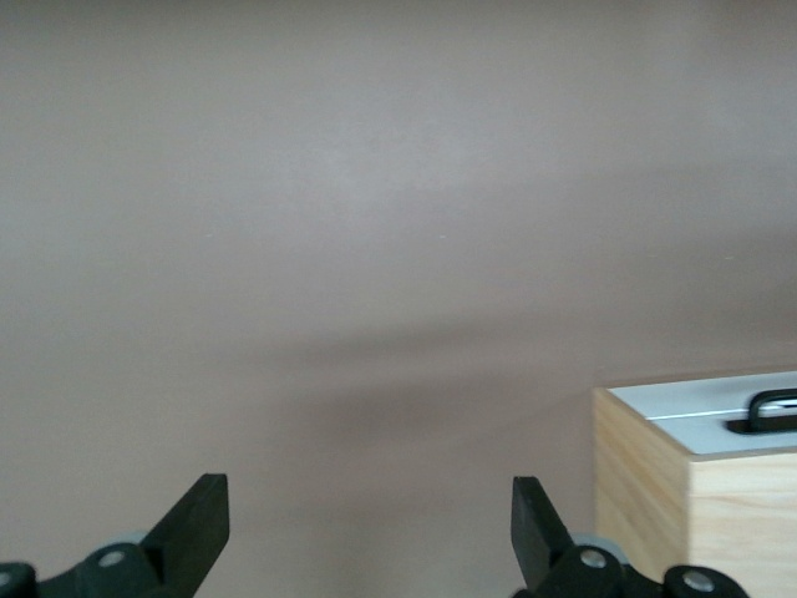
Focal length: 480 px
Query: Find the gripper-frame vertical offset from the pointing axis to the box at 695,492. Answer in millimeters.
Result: Down 114 millimeters.
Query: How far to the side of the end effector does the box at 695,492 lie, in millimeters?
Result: Right 253 millimeters.
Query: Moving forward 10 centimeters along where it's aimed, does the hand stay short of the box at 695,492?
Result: Yes.
